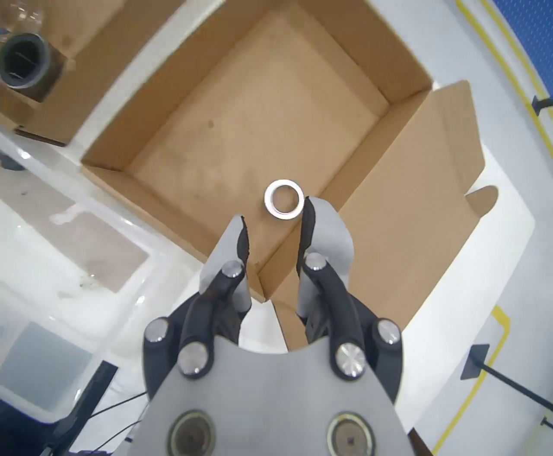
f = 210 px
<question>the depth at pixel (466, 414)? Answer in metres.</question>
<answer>1.605 m</answer>
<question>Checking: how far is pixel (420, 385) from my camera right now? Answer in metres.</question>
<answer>0.373 m</answer>
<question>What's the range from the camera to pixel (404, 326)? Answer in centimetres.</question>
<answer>33.8 cm</answer>
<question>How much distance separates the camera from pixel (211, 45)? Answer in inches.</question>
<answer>8.1 in</answer>
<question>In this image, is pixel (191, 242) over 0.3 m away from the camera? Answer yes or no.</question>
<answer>No</answer>
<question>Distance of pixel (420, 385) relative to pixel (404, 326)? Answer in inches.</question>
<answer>6.2 in</answer>
